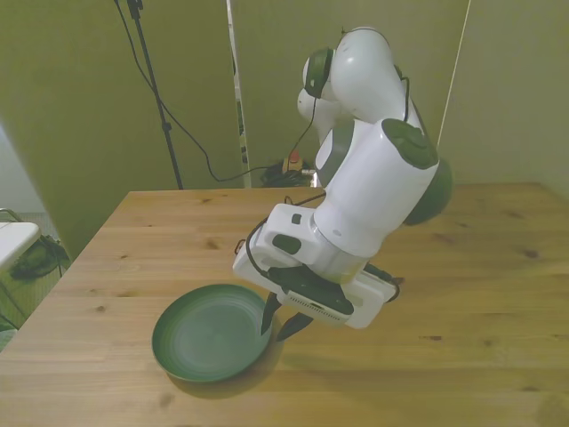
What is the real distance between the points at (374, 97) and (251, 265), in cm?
33.6
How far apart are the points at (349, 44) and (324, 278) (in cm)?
40.4
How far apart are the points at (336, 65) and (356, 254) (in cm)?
35.3
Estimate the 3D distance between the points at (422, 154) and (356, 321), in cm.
24.0
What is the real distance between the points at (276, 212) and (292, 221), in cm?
2.5
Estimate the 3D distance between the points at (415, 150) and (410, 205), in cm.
5.4
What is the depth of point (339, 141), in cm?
39.4
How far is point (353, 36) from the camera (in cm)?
59.7
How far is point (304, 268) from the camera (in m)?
0.420
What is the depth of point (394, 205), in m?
0.338
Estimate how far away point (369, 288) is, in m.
0.427
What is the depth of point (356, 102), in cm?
57.6
